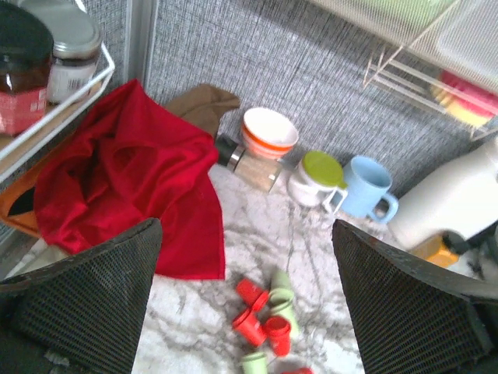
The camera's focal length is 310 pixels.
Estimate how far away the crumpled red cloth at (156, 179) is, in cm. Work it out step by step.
Actual span ~ 23.5 cm
Edge pixels: (56, 156), (215, 193)
Apparent span = sqrt((215 - 56)**2 + (193 - 156)**2) = 163 px
Depth = focal length * actual span / apparent span = 310 * 23.5 / 163 = 44.7 cm
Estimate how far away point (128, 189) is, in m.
0.411
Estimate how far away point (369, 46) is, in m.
0.523
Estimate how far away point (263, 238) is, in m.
0.520
